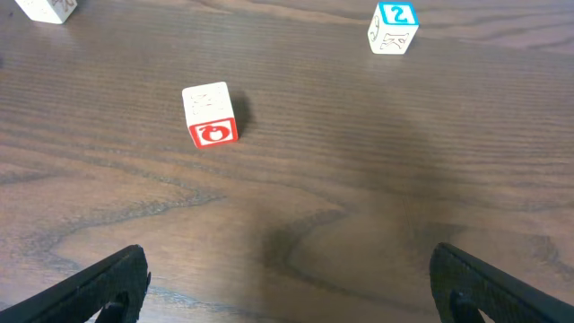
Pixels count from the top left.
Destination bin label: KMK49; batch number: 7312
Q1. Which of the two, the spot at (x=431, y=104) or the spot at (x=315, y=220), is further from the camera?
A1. spot at (x=431, y=104)

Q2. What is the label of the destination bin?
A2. KMK49

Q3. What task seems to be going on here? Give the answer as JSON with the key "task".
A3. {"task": "picking up or arranging small blocks on a table"}

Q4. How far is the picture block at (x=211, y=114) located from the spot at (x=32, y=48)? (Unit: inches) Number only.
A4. 7.3

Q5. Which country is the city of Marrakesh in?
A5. Marrakesh is in Morocco.

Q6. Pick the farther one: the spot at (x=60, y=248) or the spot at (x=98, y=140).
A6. spot at (x=98, y=140)

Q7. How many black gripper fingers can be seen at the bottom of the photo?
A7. two

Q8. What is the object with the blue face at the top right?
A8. a small block

